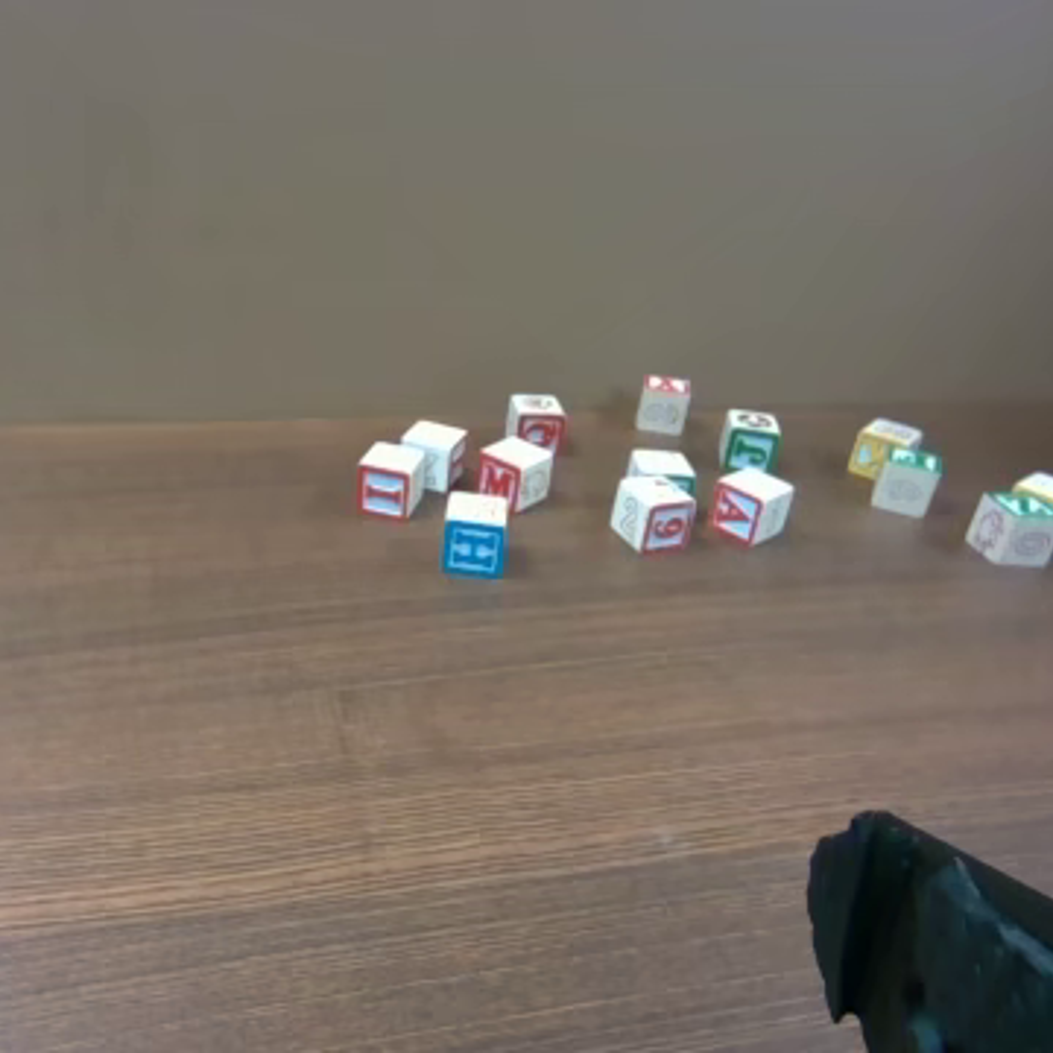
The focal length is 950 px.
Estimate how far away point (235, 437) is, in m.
0.594
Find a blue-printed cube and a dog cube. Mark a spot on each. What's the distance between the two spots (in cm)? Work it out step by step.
Blue-printed cube: at (475, 510), depth ≈ 46.8 cm
Dog cube: at (753, 495), depth ≈ 50.5 cm
Offset in the image plane ≈ 15.2 cm
Depth offset = 50.5 - 46.8 = 3.7 cm
Straight-line distance = √(offset in the image plane² + depth offset²) = √(15.2² + 3.7²) = 15.6 cm
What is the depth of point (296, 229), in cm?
56.8
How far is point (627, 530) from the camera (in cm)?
50.7
